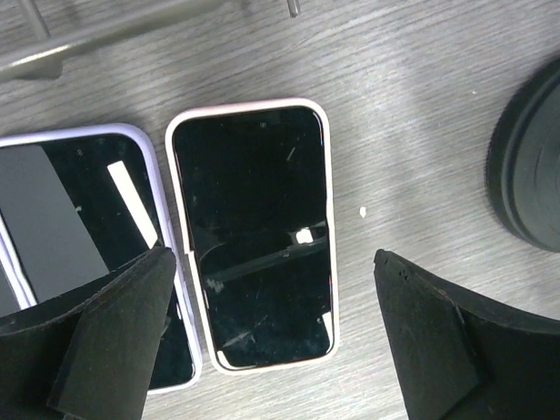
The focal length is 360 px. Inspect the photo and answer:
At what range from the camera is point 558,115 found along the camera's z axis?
0.18 m

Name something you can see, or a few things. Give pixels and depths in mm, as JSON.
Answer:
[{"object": "phone", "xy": [255, 232], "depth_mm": 179}, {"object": "counter", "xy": [426, 101], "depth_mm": 177}]

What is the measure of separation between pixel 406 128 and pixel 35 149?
173 mm

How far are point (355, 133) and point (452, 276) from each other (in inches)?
4.32

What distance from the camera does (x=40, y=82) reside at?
154 millimetres

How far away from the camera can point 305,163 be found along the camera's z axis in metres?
0.17

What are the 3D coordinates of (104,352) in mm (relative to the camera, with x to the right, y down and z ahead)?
(-43, 35, 87)

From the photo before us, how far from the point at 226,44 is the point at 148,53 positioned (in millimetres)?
34

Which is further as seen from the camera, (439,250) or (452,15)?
(439,250)

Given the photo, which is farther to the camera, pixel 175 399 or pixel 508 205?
pixel 175 399

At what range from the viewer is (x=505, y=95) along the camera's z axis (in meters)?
0.18

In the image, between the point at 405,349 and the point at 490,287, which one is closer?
the point at 405,349

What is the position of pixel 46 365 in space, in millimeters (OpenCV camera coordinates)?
(-43, 29, 65)

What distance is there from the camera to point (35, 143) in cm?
15.4

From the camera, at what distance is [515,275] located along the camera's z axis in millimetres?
221

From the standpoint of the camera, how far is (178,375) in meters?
0.20

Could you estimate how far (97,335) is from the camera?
0.274 feet

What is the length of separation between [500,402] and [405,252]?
14.1 cm
